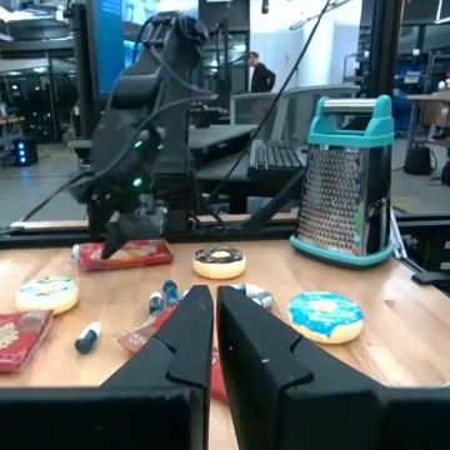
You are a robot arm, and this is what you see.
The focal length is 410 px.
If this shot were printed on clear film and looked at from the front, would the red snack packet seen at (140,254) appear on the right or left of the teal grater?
left

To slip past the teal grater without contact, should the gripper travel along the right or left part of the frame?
left

